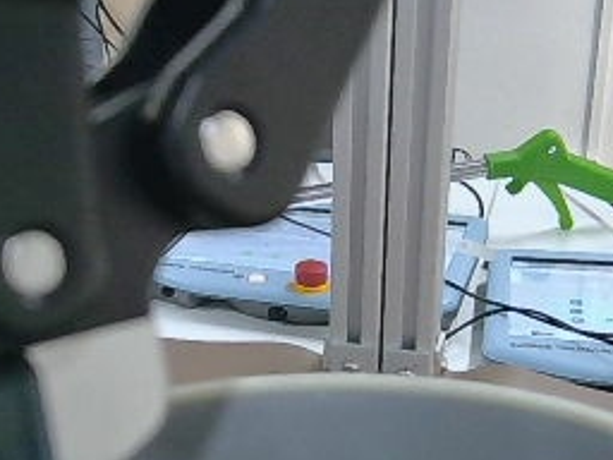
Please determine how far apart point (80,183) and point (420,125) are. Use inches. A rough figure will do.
About 20 in.

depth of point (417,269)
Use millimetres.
About 627 mm.

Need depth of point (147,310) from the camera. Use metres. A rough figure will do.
About 0.11 m.

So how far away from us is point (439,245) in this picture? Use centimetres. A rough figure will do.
About 62 cm.

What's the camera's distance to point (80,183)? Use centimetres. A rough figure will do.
About 11 cm.

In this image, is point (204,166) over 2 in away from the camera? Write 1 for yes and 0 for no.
1

